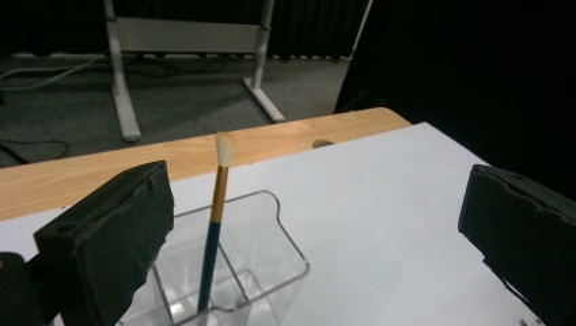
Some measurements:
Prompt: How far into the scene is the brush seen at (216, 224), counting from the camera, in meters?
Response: ~0.184m

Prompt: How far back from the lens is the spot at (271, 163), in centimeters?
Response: ~38.9cm

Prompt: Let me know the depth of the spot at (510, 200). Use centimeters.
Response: ~7.1cm

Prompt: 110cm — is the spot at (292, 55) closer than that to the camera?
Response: nope

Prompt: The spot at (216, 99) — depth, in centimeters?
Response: ~171.3cm

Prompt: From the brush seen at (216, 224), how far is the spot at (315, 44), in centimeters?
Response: ~249.5cm

